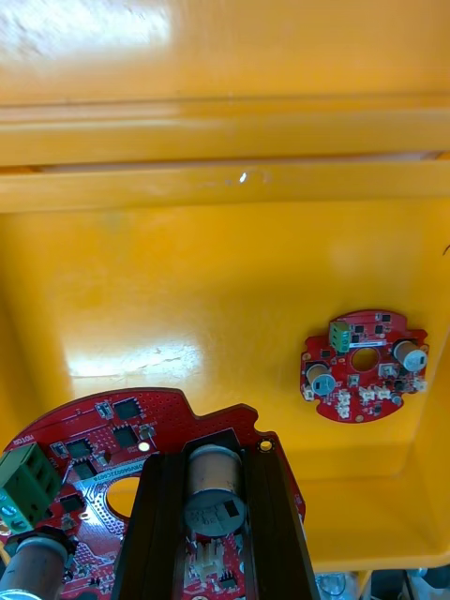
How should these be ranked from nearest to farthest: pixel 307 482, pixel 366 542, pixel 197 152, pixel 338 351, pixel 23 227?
pixel 197 152, pixel 23 227, pixel 338 351, pixel 366 542, pixel 307 482

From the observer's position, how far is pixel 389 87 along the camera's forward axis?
0.186m

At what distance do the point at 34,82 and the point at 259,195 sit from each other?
130mm

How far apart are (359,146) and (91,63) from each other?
13.3 centimetres

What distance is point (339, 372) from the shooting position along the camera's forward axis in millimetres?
260

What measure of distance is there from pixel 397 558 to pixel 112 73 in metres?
0.384

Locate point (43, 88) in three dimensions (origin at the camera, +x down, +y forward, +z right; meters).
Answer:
(-0.101, 0.181, -0.086)

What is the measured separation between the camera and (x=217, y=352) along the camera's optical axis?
25.9 centimetres

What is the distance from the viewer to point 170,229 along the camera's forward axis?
21.6cm

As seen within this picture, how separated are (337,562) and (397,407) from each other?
134 mm

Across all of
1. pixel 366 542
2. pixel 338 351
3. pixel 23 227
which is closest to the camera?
pixel 23 227

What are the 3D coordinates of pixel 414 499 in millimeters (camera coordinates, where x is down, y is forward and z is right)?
(177, 309, 169)

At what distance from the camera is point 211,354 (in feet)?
0.852

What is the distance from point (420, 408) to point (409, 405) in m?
0.011

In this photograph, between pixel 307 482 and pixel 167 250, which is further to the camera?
pixel 307 482

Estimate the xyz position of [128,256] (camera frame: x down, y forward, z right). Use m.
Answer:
(-0.021, 0.223, -0.053)

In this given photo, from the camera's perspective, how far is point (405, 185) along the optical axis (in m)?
0.145

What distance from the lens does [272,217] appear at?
0.215 m

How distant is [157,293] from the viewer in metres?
0.236

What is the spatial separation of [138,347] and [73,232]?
88 mm

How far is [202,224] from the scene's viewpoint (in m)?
0.216

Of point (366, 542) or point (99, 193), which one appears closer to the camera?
point (99, 193)

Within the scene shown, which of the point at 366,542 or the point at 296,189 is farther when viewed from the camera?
the point at 366,542
